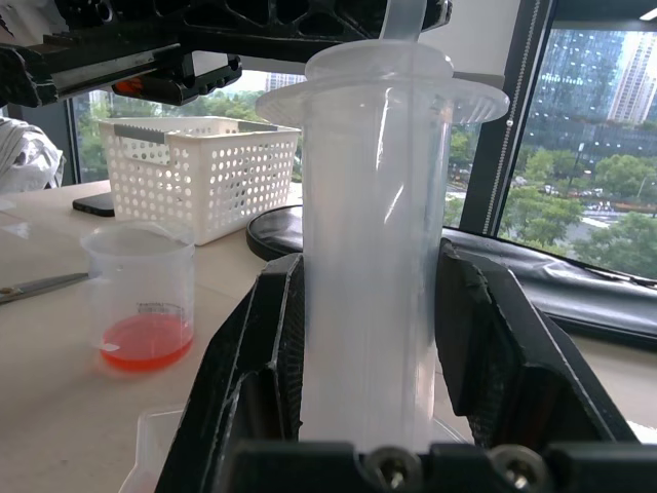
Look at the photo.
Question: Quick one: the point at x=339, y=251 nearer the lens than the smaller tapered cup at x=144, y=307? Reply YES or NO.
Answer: YES.

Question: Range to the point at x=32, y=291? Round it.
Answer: ~14 inches.

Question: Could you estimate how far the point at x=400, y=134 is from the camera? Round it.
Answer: ~3 inches.

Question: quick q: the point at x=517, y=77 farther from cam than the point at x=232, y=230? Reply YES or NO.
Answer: YES.

